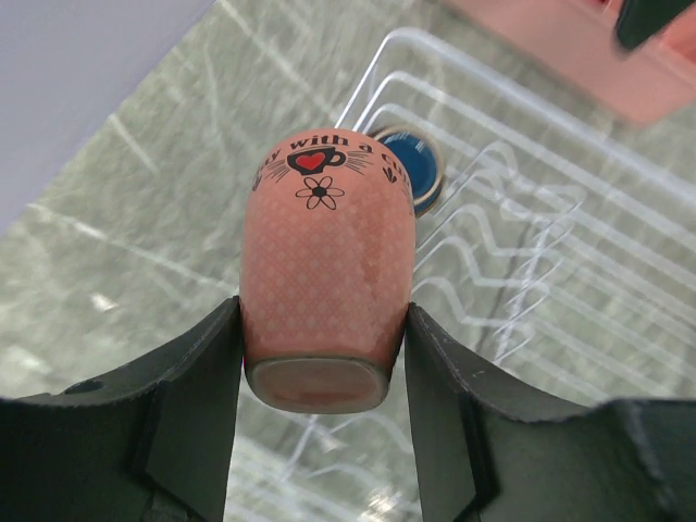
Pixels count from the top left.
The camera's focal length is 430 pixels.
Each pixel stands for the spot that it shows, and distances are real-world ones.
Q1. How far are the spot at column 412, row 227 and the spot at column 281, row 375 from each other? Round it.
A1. 7cm

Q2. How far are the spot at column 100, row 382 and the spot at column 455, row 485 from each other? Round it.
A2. 7cm

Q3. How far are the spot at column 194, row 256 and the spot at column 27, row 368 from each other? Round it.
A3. 14cm

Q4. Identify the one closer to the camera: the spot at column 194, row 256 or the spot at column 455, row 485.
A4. the spot at column 455, row 485

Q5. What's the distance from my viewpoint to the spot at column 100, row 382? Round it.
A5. 8cm

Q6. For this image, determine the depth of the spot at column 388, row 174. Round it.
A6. 15cm

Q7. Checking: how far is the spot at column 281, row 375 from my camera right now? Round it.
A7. 12cm

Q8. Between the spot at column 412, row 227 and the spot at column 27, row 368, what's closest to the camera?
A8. the spot at column 412, row 227

